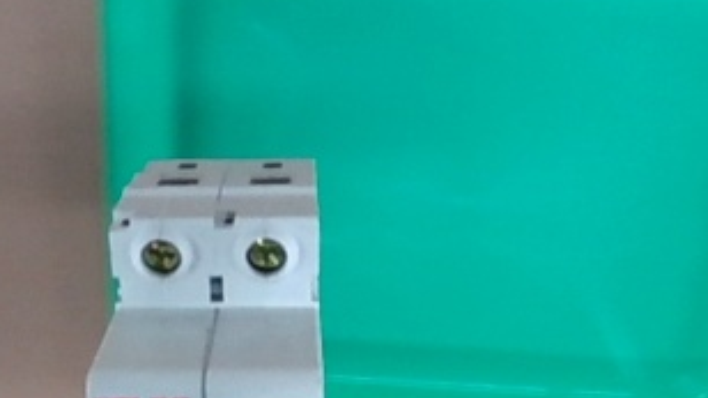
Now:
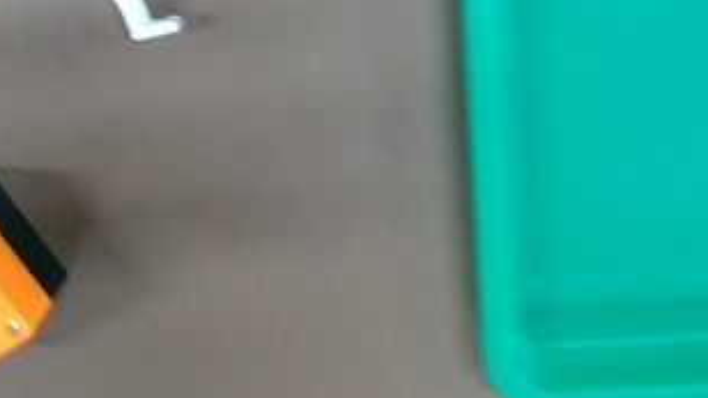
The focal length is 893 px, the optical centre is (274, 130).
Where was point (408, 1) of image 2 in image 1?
[73, 15]
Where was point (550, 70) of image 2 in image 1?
[212, 103]
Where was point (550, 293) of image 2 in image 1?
hidden
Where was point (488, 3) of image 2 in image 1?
[133, 35]
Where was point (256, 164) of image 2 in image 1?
out of view
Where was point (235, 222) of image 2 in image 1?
out of view
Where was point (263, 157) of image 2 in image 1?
out of view
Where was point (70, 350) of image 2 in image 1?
out of view
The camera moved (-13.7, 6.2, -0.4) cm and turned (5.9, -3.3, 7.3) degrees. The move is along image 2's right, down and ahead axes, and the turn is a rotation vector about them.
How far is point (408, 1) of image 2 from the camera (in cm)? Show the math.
In image 1: (73, 15)
Lens distortion: small
With the camera's turn undone = (73, 15) rotated by (-5.9, 3.3, -7.3) degrees = (121, 131)
Disparity in x = 121 - 408 = -287 px
Pixels from centre = 121 - 274 = -153 px
Depth = (focal length · move right - pixels from centre · move ahead) / disparity = (893 · (-13.7) - (-153) · (-0.4)) / (-287) = (-12234.1 - 61.2) / (-287) = -12295.3 / (-287) = 42.8 cm
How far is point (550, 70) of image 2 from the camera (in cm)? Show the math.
In image 1: (212, 103)
Lens distortion: small
With the camera's turn undone = (212, 103) rotated by (-5.9, 3.3, -7.3) degrees = (266, 200)
Disparity in x = 266 - 550 = -284 px
Pixels from centre = 266 - 274 = -8 px
Depth = (focal length · move right - pixels from centre · move ahead) / disparity = (893 · (-13.7) - (-8) · (-0.4)) / (-284) = (-12234.1 - 3.2) / (-284) = -12237.3 / (-284) = 43.1 cm
